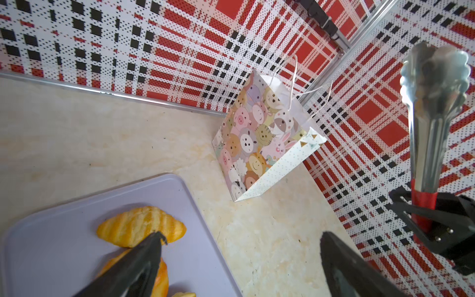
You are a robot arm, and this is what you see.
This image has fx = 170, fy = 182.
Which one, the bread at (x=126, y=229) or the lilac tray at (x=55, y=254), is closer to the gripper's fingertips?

the bread

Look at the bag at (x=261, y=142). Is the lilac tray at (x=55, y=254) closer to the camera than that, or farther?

closer

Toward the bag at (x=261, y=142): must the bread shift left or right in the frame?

right

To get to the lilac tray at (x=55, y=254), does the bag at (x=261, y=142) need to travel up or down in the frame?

down

